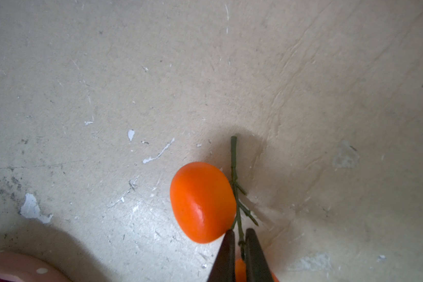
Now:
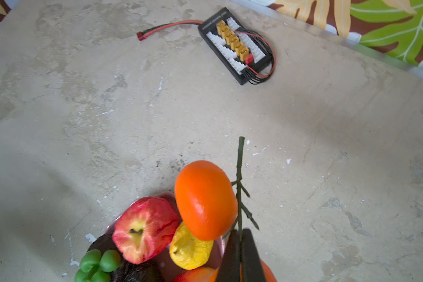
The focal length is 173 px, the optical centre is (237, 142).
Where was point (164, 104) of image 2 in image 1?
out of view
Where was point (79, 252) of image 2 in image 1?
out of view
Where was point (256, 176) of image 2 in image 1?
[154, 206]
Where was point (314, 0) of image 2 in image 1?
out of view
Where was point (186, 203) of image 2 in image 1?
moved
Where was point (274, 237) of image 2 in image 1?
out of view
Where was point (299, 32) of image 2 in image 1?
out of view
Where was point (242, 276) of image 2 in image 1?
on the gripper
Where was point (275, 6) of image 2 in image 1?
out of view
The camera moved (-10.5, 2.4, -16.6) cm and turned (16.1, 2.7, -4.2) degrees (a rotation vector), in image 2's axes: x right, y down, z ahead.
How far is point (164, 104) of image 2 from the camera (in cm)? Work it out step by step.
In image 1: out of view, so can't triangulate
Estimated depth ≈ 31.6 cm
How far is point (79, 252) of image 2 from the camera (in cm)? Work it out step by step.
In image 1: out of view, so can't triangulate
Estimated depth ≈ 27.2 cm
